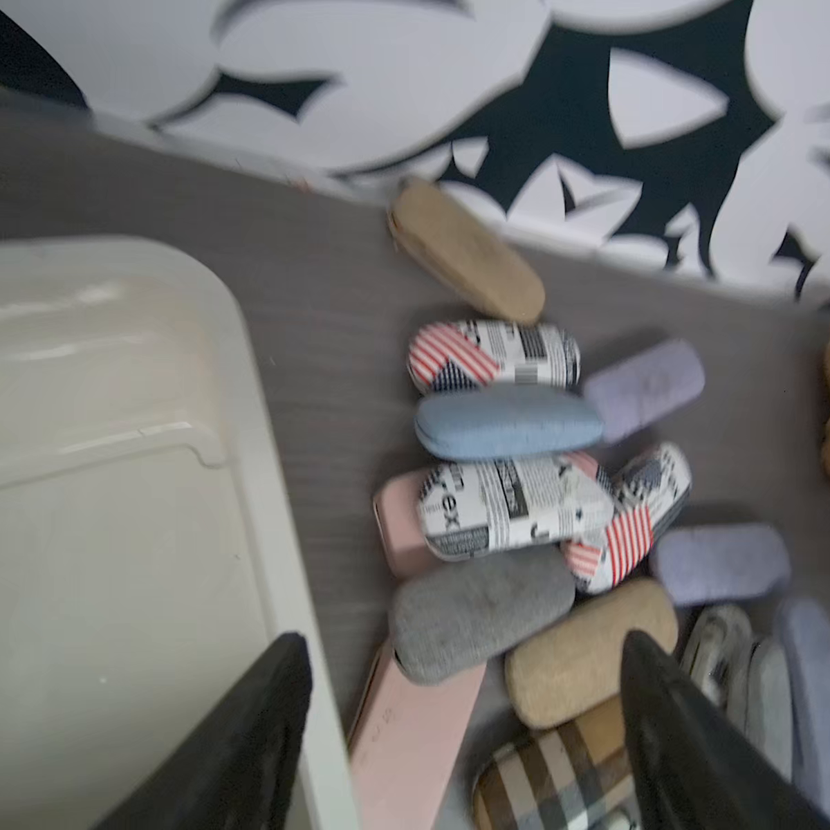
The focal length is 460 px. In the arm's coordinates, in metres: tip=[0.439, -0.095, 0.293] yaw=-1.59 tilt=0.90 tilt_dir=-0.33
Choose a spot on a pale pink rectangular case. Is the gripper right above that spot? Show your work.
Pale pink rectangular case: pixel (410, 724)
Spot straight below the gripper: (319, 614)
Gap right in the picture: about 0.059 m
Gap up in the picture: about -0.060 m
Picture right, in the arm's axes = (cos(yaw), sin(yaw)) = (cos(-1.59), sin(-1.59)) = (-0.019, -1.000)
Picture up, in the arm's axes = (-sin(yaw), cos(yaw)) = (1.000, -0.019)
Move = gap right * picture right + gap up * picture up = 0.059 * (-0.019, -1.000) + (-0.060) * (1.000, -0.019) = (-0.061, -0.058) m
Target = tip + move = (0.439, -0.095) + (-0.061, -0.058) = (0.378, -0.153) m
Distance to move = sqrt((-0.061)^2 + (-0.058)^2) = 0.084 m
Lined up (within 0.02 m)? 0.084 >= 0.02, so no
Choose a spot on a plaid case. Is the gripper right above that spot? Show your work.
Plaid case: pixel (553, 782)
Spot straight below the gripper: (319, 614)
Gap right in the picture: about 0.161 m
Gap up in the picture: about -0.099 m
Picture right, in the arm's axes = (cos(yaw), sin(yaw)) = (cos(-1.59), sin(-1.59)) = (-0.019, -1.000)
Picture up, in the arm's axes = (-sin(yaw), cos(yaw)) = (1.000, -0.019)
Move = gap right * picture right + gap up * picture up = 0.161 * (-0.019, -1.000) + (-0.099) * (1.000, -0.019) = (-0.102, -0.159) m
Target = tip + move = (0.439, -0.095) + (-0.102, -0.159) = (0.337, -0.254) m
Distance to move = sqrt((-0.102)^2 + (-0.159)^2) = 0.189 m
Lined up (within 0.02 m)? 0.189 >= 0.02, so no
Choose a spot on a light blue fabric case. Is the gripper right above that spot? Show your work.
Light blue fabric case: pixel (498, 422)
Spot straight below the gripper: (319, 614)
Gap right in the picture: about 0.105 m
Gap up in the picture: about 0.120 m
Picture right, in the arm's axes = (cos(yaw), sin(yaw)) = (cos(-1.59), sin(-1.59)) = (-0.019, -1.000)
Picture up, in the arm's axes = (-sin(yaw), cos(yaw)) = (1.000, -0.019)
Move = gap right * picture right + gap up * picture up = 0.105 * (-0.019, -1.000) + 0.120 * (1.000, -0.019) = (0.118, -0.107) m
Target = tip + move = (0.439, -0.095) + (0.118, -0.107) = (0.557, -0.202) m
Distance to move = sqrt(0.118^2 + (-0.107)^2) = 0.159 m
Lined up (within 0.02 m)? 0.159 >= 0.02, so no
